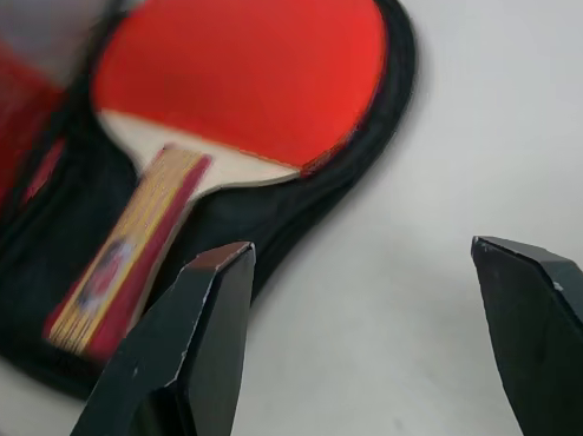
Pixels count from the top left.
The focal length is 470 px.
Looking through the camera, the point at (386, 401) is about 19 cm away.
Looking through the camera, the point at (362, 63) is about 24 cm away.
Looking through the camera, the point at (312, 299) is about 21 cm away.
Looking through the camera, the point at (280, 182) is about 23 cm away.
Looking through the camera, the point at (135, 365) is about 6 cm away.
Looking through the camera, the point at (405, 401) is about 18 cm away.
